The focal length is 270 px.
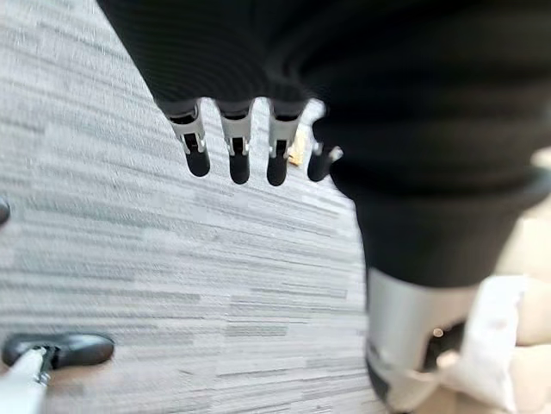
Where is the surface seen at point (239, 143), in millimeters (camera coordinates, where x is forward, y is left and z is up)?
(161, 24, 47)

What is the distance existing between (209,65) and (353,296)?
3.137ft

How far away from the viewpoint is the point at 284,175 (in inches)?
7.27

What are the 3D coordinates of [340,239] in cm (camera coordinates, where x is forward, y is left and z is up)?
(90.2, -20.0, -5.7)

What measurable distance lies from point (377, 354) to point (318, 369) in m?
0.88

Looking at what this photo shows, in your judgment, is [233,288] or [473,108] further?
[233,288]

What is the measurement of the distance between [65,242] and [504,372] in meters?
1.15

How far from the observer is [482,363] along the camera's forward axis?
2.611 ft

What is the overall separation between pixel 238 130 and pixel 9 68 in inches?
23.68

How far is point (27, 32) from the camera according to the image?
481 mm

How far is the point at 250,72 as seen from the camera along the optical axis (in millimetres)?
72

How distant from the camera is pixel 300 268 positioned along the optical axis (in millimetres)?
818

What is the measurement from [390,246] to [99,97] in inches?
26.18

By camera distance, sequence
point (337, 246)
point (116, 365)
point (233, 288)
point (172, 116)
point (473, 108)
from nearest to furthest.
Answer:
point (473, 108), point (172, 116), point (116, 365), point (233, 288), point (337, 246)

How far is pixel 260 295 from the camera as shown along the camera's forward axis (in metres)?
0.75

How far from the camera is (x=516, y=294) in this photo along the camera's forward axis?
804 millimetres

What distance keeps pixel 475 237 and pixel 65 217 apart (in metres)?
0.64

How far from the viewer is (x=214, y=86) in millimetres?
81

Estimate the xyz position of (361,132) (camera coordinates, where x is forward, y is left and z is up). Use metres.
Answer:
(0.058, -0.017, 0.019)

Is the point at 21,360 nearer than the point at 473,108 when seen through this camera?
No

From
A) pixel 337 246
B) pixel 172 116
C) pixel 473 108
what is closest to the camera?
pixel 473 108

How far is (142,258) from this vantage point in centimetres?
58.9

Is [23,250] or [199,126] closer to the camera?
[199,126]
